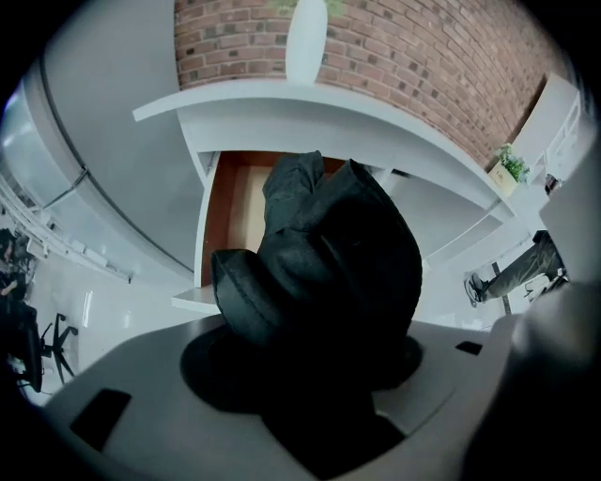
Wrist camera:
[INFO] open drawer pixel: (x=242, y=203)
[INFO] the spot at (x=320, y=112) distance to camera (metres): 0.131
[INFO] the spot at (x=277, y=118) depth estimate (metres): 0.139
